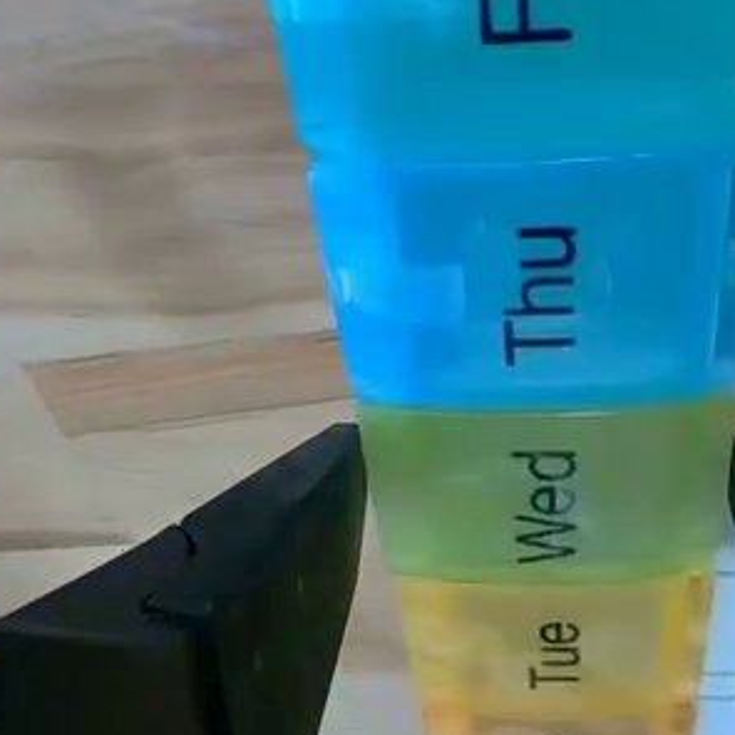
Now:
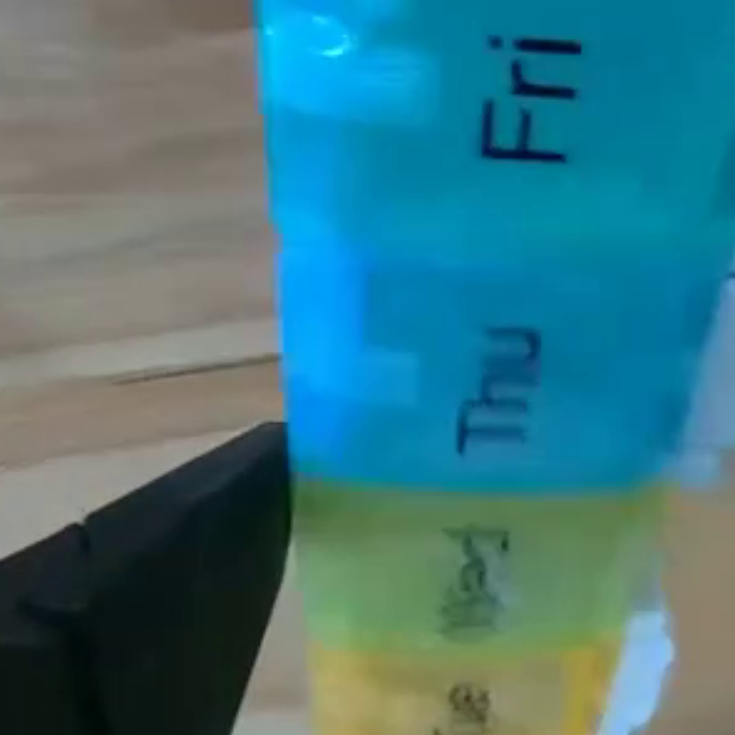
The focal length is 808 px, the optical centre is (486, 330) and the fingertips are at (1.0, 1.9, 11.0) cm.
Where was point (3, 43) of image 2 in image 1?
[220, 5]
